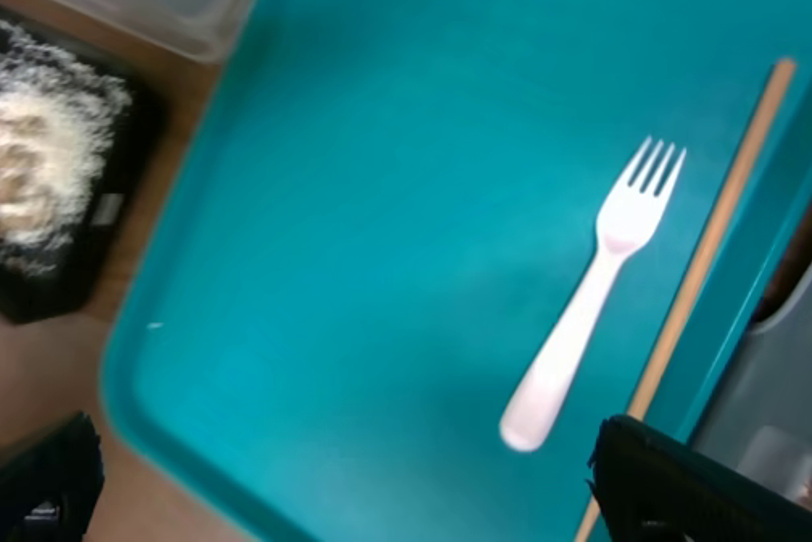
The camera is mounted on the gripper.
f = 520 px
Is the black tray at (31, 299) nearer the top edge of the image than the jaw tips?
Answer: yes
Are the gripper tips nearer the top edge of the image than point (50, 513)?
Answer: yes
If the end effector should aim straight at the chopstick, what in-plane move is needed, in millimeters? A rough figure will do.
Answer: right by 189 mm; up by 36 mm
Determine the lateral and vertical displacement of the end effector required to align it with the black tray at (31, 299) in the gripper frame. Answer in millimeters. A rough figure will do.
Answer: left by 218 mm; down by 108 mm
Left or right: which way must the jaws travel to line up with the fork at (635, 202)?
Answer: right
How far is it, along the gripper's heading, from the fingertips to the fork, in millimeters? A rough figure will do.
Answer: approx. 160 mm
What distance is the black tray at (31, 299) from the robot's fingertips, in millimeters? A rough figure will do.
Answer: approx. 339 mm
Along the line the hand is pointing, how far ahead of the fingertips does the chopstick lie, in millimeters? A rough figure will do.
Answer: approx. 168 mm
